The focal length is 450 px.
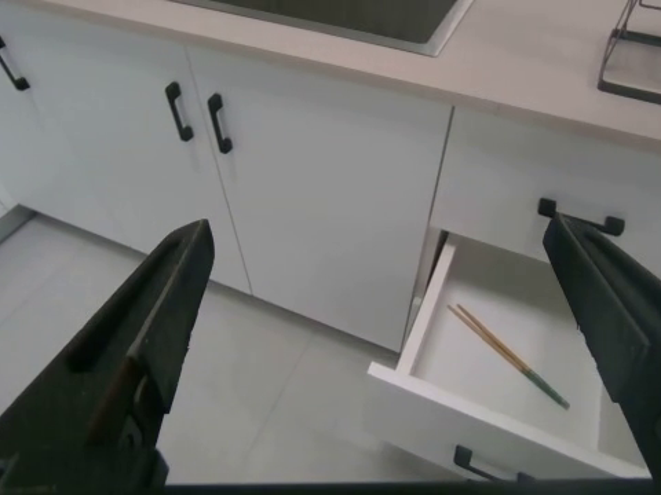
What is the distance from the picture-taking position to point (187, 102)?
2.236 ft

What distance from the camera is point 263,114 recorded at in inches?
25.06

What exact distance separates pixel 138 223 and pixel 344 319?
19.78 inches

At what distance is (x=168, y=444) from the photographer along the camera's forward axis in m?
0.96

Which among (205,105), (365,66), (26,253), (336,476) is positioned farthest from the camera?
(26,253)

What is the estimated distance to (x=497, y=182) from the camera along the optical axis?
0.56 metres

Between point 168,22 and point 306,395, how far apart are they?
76.0cm

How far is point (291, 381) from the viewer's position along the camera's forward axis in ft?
3.39

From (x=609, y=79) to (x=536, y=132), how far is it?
0.12 m

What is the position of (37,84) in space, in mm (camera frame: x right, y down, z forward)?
(-508, -283, 811)

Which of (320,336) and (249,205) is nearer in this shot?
(249,205)

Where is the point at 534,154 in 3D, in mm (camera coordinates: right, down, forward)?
(228, -105, 508)

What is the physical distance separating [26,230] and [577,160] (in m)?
1.38

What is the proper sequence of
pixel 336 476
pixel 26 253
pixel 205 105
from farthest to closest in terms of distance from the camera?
pixel 26 253
pixel 336 476
pixel 205 105

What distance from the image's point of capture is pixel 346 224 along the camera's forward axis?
740 mm

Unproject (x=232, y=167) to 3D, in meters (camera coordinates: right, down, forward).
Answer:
(-0.161, -0.131, 0.752)

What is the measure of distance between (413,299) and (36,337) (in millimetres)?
907

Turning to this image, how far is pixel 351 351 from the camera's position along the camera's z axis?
1.07 metres

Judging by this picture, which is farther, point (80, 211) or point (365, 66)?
point (80, 211)

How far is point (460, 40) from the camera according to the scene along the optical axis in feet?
1.85

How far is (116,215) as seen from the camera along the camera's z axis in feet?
3.43

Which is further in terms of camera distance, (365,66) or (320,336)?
(320,336)

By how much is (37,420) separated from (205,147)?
28.14 inches
